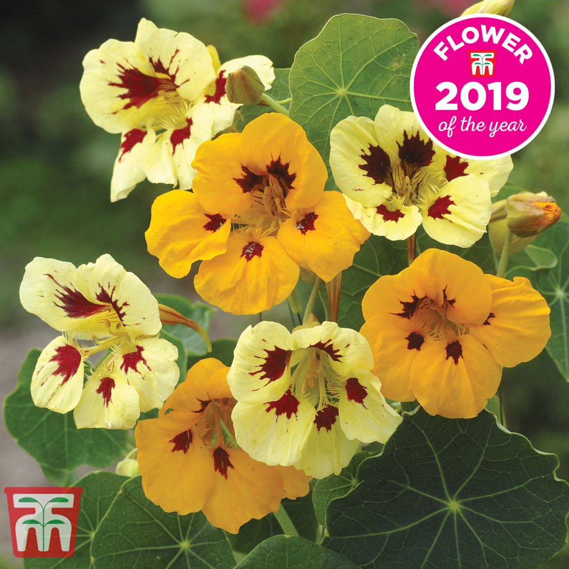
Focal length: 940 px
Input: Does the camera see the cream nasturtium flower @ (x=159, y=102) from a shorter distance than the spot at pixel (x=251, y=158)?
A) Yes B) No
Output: B) No
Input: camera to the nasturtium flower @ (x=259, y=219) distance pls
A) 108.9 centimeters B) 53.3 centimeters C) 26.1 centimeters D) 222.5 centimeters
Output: C) 26.1 centimeters
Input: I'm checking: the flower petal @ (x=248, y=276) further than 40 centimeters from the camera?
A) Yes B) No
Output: B) No
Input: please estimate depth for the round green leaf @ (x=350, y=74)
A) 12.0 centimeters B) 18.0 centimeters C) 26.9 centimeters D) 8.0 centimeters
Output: C) 26.9 centimeters
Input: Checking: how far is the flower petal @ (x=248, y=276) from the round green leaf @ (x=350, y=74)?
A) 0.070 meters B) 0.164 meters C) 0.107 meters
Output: A) 0.070 meters
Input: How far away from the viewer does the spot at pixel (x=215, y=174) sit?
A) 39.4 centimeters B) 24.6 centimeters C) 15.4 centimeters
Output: B) 24.6 centimeters
